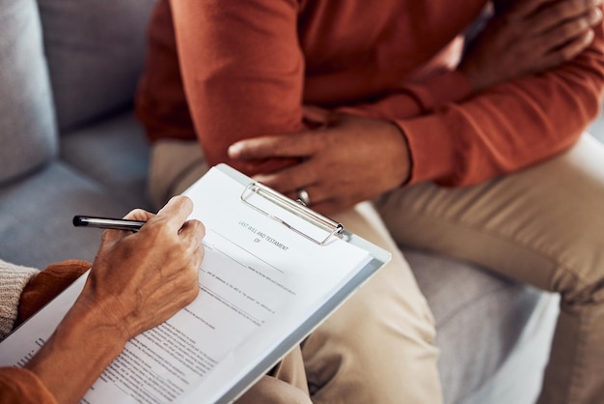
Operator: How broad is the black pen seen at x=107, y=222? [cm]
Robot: 1.1
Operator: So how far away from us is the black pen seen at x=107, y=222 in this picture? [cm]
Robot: 98.8
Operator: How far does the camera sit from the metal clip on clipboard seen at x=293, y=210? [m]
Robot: 1.036
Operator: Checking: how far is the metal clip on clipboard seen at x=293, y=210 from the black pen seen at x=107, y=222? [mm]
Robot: 196
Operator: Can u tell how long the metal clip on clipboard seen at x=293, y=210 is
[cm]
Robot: 11.0
